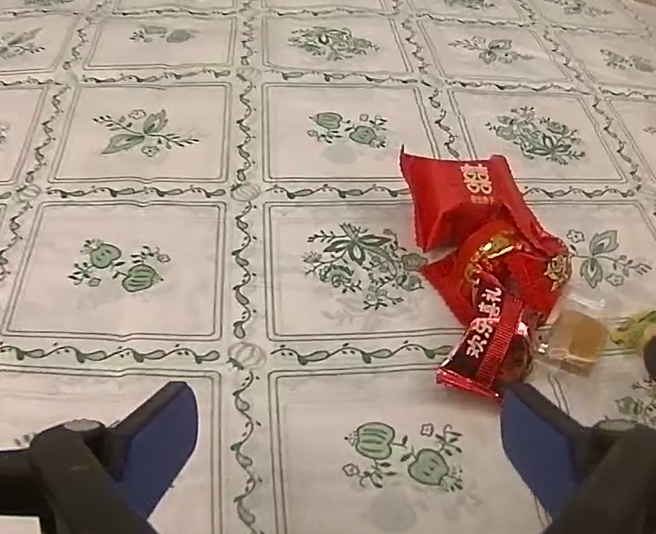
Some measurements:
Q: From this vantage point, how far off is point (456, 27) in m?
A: 0.414 metres
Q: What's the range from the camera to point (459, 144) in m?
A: 0.325 metres
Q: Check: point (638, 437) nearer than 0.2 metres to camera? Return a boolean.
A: true
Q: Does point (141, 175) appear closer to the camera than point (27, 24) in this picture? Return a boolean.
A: true
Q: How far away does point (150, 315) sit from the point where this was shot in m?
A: 0.241 metres
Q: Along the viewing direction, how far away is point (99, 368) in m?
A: 0.222 metres
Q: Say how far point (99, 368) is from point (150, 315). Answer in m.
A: 0.029 metres
